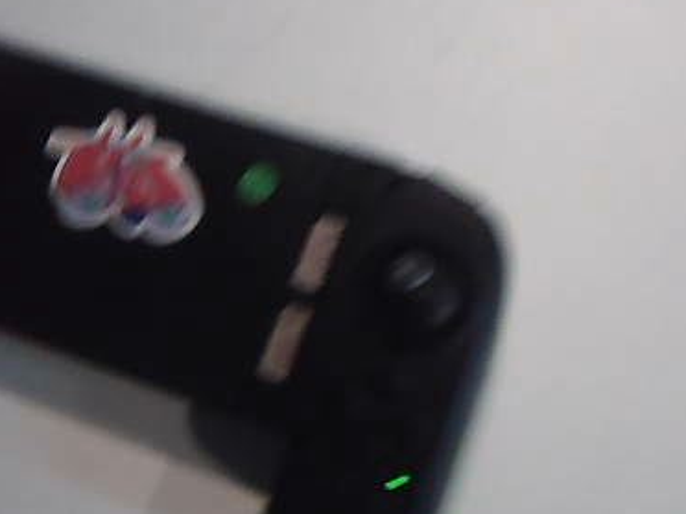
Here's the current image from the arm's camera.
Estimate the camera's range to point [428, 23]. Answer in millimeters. 252
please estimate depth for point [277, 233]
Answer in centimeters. 22.3
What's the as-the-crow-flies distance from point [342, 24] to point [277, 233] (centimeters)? 7.5
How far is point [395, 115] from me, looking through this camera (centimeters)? 25.0
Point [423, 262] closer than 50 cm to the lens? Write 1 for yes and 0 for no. 1
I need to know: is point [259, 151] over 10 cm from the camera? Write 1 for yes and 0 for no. 1
